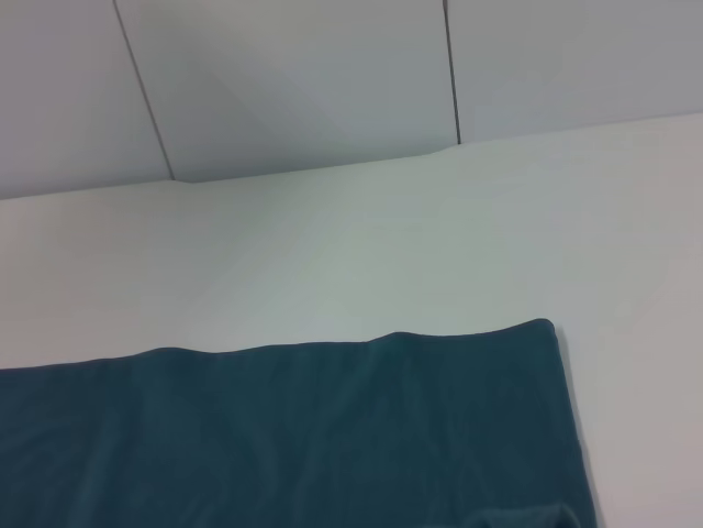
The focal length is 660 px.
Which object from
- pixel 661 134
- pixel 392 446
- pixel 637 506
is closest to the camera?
pixel 637 506

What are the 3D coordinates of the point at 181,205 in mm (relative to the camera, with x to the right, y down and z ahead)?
(-215, -75, 818)

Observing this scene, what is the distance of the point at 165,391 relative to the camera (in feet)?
1.583

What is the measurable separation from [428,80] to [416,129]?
59 millimetres

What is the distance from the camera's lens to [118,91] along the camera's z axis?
854 millimetres

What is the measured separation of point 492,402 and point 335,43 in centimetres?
51.9

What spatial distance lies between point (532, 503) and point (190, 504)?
0.190m

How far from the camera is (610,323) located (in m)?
0.460

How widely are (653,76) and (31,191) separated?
82.7 cm

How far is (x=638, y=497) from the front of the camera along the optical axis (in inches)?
13.13

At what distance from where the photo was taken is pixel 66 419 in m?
0.476

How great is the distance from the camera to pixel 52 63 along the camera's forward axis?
33.48 inches

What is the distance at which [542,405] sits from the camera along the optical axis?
0.401 metres

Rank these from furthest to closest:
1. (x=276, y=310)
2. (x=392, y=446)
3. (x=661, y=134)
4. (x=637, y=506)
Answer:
(x=661, y=134), (x=276, y=310), (x=392, y=446), (x=637, y=506)

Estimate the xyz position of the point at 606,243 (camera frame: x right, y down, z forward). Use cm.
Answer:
(20.6, -1.9, 55.3)

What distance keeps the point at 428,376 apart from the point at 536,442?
89 mm

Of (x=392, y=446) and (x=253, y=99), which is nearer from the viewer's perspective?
(x=392, y=446)

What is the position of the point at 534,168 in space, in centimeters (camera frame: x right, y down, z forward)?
(19.0, -10.5, 71.8)

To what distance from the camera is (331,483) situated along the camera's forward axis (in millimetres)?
377

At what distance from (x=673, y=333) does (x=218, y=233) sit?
18.14 inches

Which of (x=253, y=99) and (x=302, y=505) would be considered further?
(x=253, y=99)

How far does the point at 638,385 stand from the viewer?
0.403 m

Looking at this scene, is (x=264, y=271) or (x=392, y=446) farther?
(x=264, y=271)
